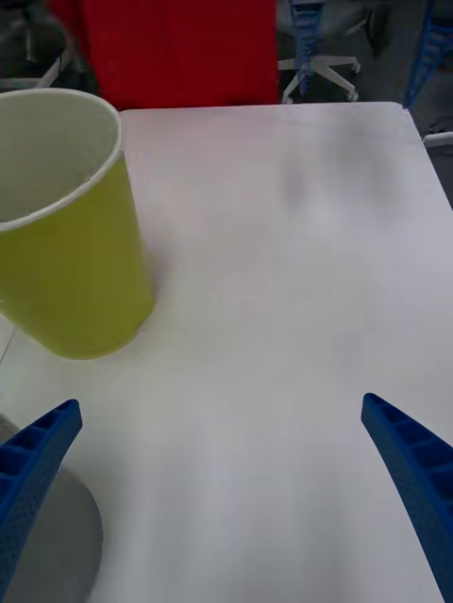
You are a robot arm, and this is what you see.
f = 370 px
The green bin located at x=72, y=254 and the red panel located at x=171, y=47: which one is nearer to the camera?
green bin
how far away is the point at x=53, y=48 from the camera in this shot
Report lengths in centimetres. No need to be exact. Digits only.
304
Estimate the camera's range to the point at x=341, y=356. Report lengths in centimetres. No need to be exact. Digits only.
42
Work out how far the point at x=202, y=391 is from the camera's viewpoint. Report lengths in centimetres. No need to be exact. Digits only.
41
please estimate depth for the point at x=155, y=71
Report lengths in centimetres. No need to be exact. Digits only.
74
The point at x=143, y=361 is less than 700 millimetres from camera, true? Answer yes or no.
yes
